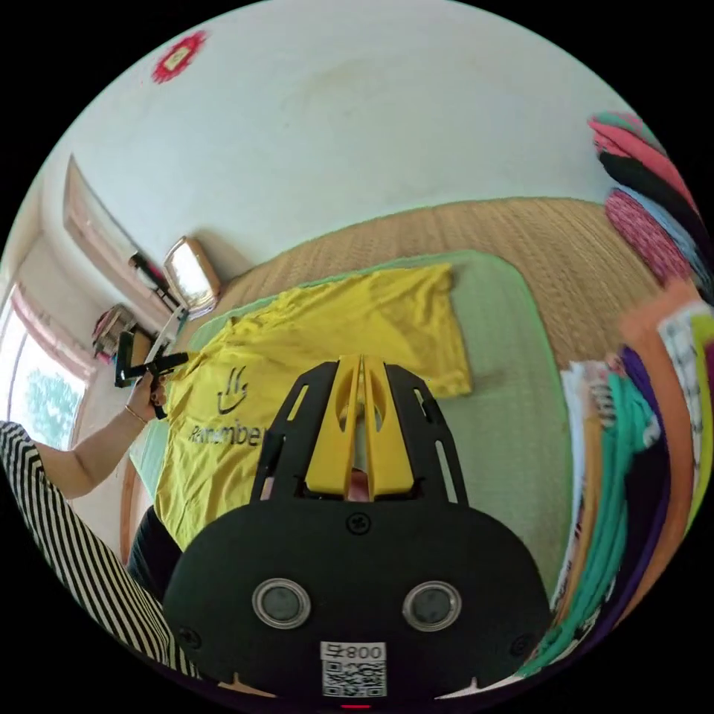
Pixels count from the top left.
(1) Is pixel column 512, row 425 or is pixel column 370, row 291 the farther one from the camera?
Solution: Pixel column 370, row 291.
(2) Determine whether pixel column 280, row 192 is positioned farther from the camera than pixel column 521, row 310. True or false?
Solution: True.
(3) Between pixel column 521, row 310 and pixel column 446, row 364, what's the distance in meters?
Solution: 0.137 meters.
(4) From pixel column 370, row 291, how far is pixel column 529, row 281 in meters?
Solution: 0.265 meters.
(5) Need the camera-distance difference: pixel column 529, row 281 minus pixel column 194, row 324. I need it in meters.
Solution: -0.520 meters.
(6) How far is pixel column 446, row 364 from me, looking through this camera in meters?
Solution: 0.235 meters.
